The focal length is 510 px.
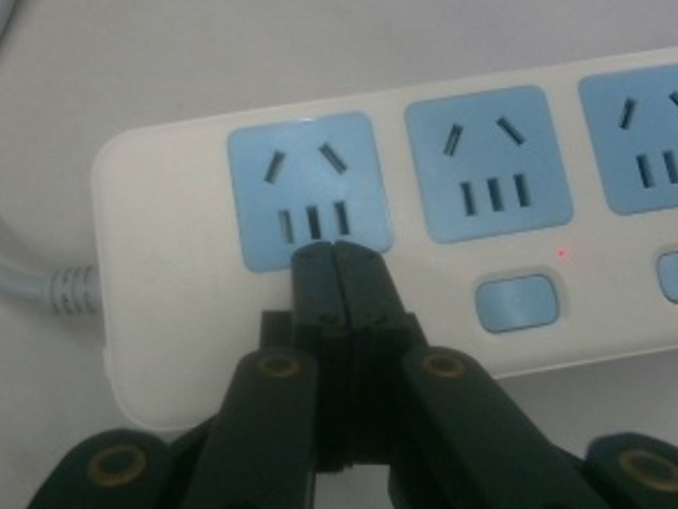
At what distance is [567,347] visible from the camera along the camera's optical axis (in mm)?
117

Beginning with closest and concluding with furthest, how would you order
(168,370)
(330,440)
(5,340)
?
(330,440) → (168,370) → (5,340)

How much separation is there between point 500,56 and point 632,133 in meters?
0.050

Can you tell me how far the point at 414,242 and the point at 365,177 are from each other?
0.018 meters

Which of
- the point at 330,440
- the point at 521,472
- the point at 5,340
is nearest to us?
the point at 521,472

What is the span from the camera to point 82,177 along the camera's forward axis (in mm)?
141

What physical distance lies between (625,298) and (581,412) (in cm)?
4.2

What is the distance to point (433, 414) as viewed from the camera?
0.063 meters

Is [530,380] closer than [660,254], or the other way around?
[660,254]

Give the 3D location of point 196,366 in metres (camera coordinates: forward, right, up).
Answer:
(0.108, -0.031, -0.024)

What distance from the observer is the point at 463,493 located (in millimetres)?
55

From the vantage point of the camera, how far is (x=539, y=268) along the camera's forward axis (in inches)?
4.65

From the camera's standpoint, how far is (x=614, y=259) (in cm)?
12.0

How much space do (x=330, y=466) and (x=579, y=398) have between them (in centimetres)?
9.3

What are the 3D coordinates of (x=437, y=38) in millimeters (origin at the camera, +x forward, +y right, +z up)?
(157, 30, 66)

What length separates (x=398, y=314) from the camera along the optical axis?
7.9 cm

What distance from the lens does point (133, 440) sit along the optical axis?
57 mm

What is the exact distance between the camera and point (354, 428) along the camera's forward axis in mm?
80

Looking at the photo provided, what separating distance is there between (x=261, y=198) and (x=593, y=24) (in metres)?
0.122

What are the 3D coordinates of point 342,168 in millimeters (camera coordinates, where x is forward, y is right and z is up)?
(117, 1, 20)

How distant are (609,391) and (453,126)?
8.6cm

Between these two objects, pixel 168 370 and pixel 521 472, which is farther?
pixel 168 370

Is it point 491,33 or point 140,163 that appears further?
point 491,33
